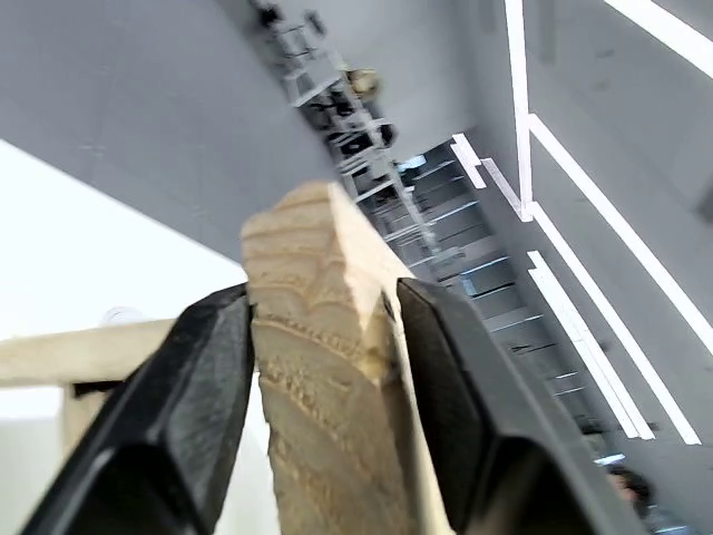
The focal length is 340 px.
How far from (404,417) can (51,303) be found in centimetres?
31.0

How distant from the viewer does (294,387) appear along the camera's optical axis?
0.071 m

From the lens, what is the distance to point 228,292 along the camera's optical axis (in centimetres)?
8.1

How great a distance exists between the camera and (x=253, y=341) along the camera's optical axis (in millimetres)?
81

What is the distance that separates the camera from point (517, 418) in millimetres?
51

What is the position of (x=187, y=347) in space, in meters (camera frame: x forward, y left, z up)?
(0.063, 0.030, -0.013)

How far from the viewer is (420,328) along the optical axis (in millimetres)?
73

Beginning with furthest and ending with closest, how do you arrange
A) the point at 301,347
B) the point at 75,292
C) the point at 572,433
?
the point at 75,292 > the point at 301,347 > the point at 572,433

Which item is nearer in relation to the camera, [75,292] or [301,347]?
[301,347]

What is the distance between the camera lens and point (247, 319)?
0.082m

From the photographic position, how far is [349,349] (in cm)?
6.7

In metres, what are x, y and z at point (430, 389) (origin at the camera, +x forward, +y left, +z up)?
(0.068, -0.017, -0.023)

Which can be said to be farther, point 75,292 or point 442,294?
point 75,292

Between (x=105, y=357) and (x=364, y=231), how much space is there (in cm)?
13.2

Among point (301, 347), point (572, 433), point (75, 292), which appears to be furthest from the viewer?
point (75, 292)

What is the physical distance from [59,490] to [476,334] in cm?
7.0

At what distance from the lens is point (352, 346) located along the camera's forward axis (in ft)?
0.219

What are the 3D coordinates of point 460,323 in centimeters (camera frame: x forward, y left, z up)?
(6.5, -2.2, -0.9)

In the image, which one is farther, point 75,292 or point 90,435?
point 75,292

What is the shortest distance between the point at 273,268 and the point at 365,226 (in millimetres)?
32

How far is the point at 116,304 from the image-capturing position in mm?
311

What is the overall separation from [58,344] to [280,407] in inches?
5.60
